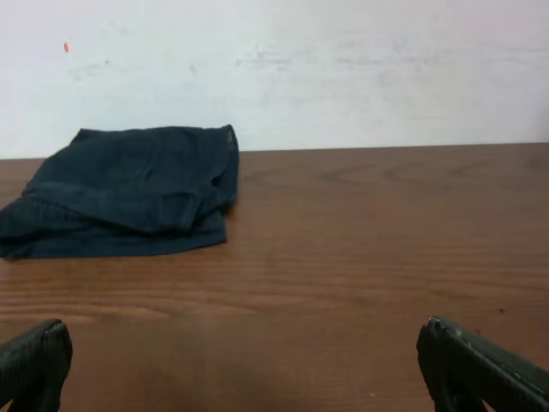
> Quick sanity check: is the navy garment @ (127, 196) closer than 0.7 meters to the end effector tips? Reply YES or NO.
YES
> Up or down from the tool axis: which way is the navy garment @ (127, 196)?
down
